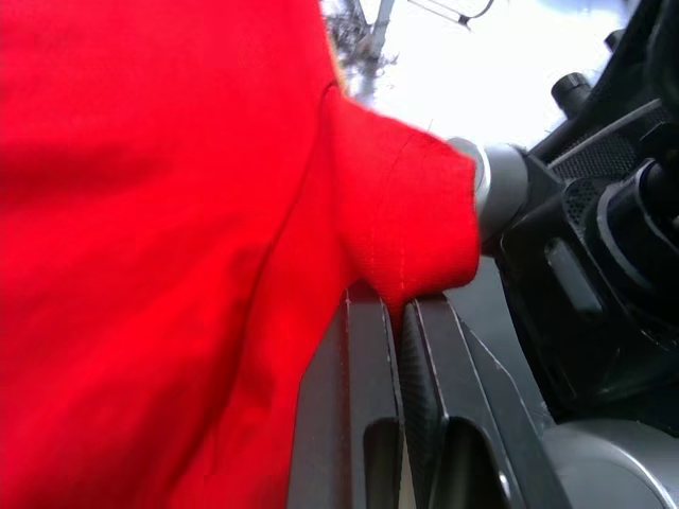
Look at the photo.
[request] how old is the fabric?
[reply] i can't tell its age from a photo.
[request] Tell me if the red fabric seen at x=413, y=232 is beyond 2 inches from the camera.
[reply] yes
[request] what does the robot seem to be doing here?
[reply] gripping and handling some fabric
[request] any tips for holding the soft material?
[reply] pinch a fold firmly, don't yank it
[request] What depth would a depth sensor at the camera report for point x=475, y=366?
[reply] 2.6 inches
